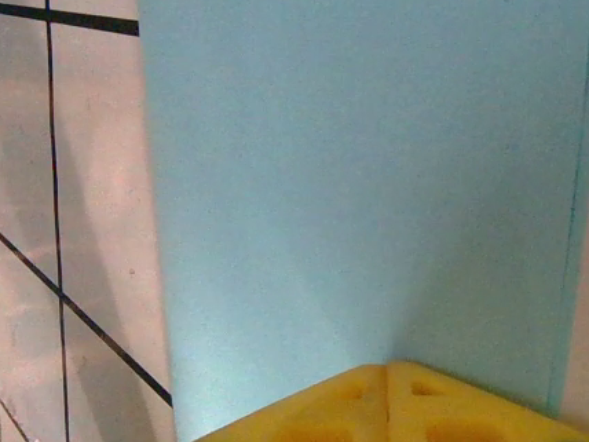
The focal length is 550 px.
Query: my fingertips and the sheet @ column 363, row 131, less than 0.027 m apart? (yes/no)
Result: No.
